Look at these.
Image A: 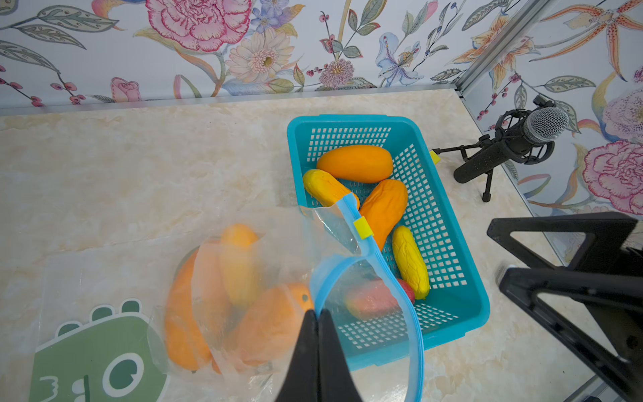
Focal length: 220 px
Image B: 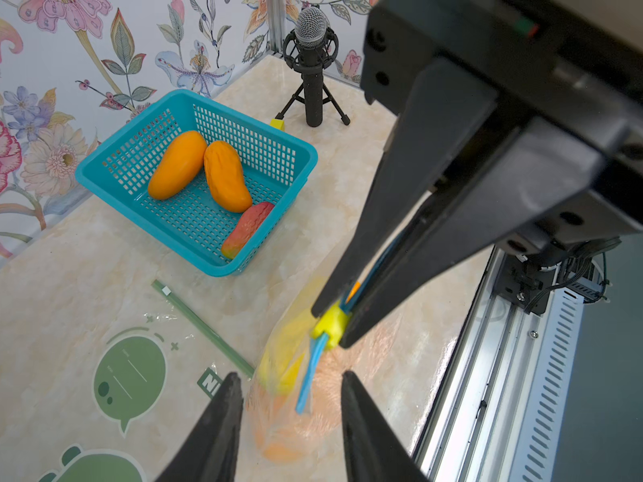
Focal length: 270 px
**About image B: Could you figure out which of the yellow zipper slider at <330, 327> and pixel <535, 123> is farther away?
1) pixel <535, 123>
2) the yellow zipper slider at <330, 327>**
2) the yellow zipper slider at <330, 327>

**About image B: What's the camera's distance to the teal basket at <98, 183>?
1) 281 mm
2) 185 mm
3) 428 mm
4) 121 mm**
3) 428 mm

